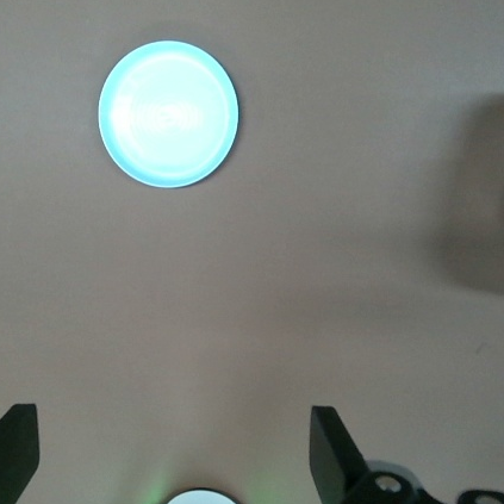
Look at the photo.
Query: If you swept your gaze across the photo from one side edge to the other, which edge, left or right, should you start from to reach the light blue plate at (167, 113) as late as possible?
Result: right
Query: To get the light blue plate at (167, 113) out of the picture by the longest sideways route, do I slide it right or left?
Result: right
